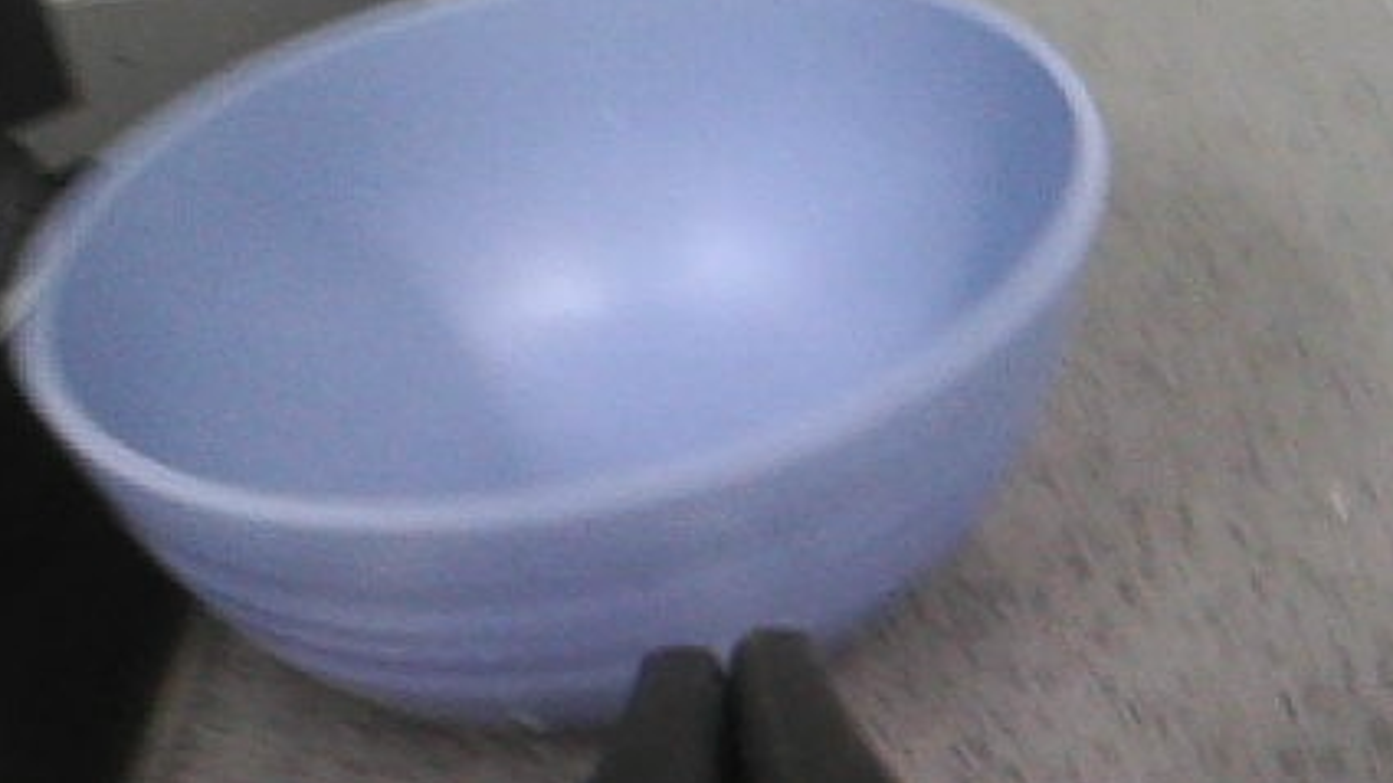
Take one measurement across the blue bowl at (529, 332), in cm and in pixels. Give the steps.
Actual span ≈ 13.0 cm
Opposite edges: (106, 492), (1102, 156)
Span in the image = √((1102 - 106)² + (492 - 156)²) = 1051 px
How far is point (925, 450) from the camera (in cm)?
18.5
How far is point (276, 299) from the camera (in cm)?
26.1
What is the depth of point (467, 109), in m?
0.29
